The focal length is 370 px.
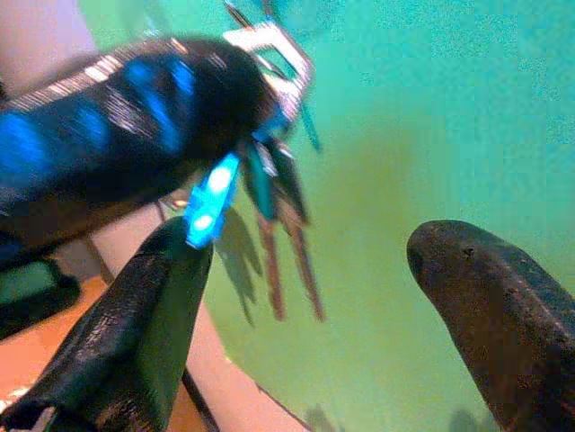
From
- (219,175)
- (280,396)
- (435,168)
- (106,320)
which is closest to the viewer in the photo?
(106,320)

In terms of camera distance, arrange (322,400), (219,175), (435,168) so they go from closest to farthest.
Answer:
(219,175) → (435,168) → (322,400)

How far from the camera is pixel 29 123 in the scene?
0.07m

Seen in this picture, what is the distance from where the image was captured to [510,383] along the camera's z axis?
66mm

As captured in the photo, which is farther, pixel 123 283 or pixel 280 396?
pixel 280 396

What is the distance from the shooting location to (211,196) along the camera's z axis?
3.34 inches

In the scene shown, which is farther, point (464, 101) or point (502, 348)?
point (464, 101)

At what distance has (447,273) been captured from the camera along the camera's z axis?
8.5cm

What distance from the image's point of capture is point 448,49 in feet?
0.32

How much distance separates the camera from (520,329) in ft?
0.21

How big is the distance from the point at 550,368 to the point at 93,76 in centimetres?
10.0

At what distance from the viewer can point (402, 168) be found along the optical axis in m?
0.12

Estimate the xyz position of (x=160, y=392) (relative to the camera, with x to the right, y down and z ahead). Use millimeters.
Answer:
(-23, 33, 66)

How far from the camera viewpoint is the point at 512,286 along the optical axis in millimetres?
67

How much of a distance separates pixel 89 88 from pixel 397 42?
0.08 metres

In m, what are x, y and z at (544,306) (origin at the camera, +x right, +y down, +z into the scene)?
(0.044, 0.017, 0.062)

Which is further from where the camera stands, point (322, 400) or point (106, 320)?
point (322, 400)

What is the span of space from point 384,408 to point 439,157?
0.14 m

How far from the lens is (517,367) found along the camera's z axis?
6.5 centimetres

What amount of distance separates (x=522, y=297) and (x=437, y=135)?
0.186ft

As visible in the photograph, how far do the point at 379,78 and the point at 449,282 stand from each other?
0.07 m

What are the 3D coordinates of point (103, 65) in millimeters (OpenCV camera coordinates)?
(-38, -30, 75)

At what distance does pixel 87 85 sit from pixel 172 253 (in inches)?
1.54
